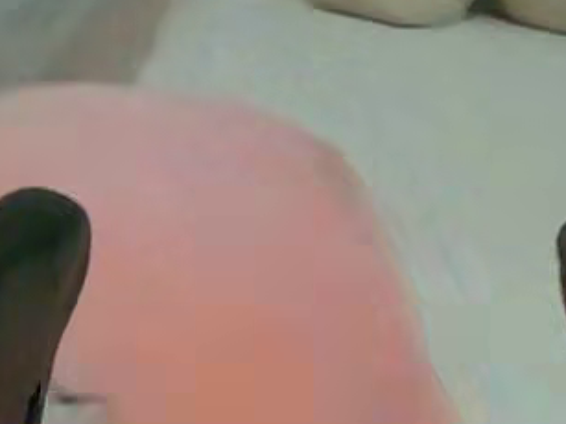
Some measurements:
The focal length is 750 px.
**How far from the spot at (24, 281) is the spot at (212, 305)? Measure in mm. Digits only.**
181

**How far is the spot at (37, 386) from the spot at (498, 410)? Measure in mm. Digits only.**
350

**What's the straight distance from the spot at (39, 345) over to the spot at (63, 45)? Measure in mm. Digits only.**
564

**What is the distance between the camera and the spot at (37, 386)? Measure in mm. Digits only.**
91

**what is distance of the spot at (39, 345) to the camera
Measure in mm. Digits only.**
88

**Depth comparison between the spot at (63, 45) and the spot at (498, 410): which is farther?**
spot at (63, 45)

